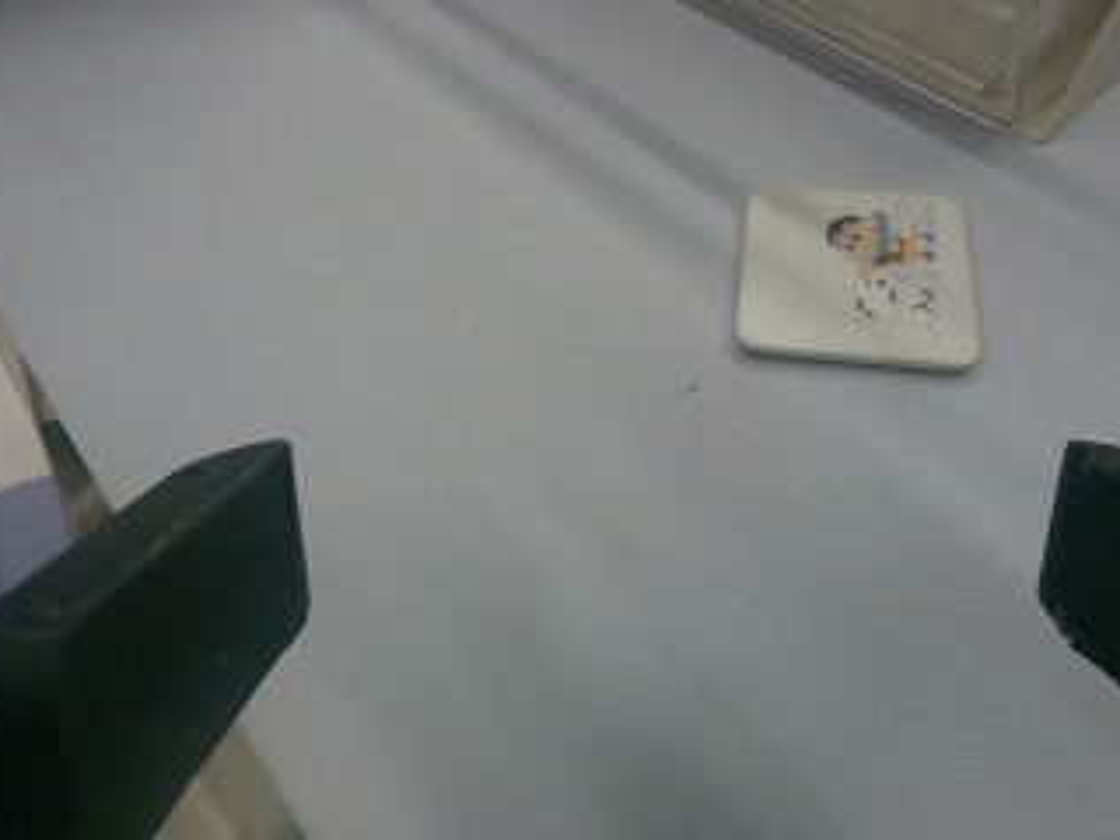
What width must the gripper clear to close on the tile?
[1] 5.9cm
[2] 3.0cm
[3] 4.2cm
=> [1]
